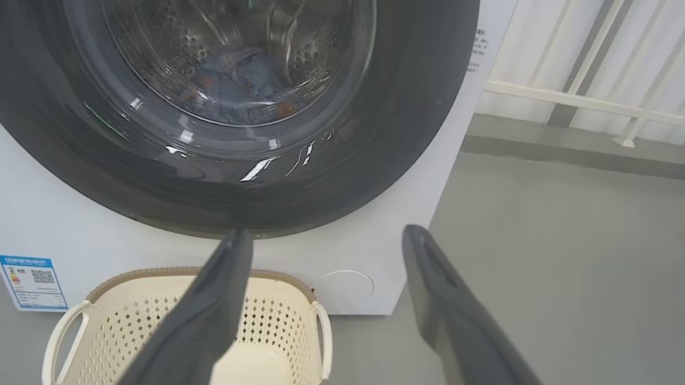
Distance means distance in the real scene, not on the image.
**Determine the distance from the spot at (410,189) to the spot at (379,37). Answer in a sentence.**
I get 20.9 centimetres.

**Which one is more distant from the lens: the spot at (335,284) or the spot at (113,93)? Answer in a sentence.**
I'd go with the spot at (335,284).

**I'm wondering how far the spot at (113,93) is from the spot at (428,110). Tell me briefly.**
Straight line: 33.4 centimetres.

